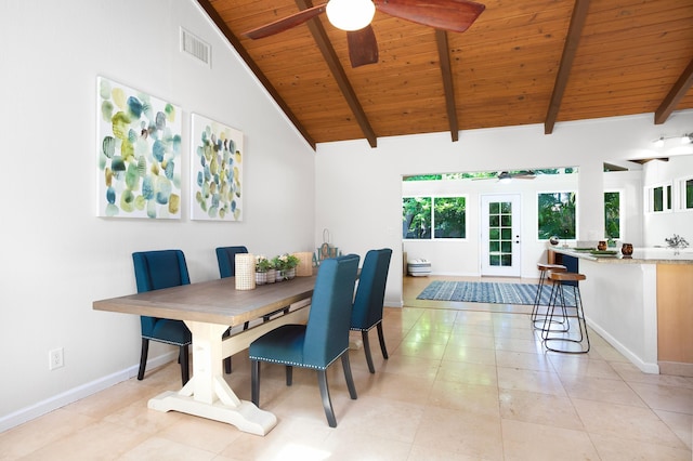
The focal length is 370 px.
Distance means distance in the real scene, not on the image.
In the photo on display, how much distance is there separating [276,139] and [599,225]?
4.31 m

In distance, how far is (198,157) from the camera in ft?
11.6

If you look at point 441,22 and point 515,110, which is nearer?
point 441,22

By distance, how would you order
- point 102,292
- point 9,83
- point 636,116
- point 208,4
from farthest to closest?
point 636,116
point 208,4
point 102,292
point 9,83

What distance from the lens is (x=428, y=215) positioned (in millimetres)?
9453

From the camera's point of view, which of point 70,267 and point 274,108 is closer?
point 70,267

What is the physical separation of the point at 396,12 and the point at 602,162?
3.99 m

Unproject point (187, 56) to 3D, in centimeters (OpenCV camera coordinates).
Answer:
(-147, -162, 348)

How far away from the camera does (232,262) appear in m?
3.64

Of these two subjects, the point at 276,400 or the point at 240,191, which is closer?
the point at 276,400

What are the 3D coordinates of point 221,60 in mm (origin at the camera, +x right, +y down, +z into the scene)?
(-1313, -1791, 3932)

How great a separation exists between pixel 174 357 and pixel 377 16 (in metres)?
3.72

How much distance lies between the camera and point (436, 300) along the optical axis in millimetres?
5988

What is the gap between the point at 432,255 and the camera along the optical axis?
30.5 feet

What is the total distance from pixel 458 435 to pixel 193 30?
13.0 feet

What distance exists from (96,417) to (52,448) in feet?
1.10

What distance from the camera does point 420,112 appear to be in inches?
196

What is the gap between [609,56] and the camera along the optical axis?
3785 millimetres

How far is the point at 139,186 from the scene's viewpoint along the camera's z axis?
115 inches

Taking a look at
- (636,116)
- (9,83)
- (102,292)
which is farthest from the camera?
(636,116)

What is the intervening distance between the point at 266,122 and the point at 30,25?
2.62 metres

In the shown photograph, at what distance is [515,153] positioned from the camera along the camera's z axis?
512 cm

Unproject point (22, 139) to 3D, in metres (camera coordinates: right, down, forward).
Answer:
(-1.91, -0.54, 2.21)
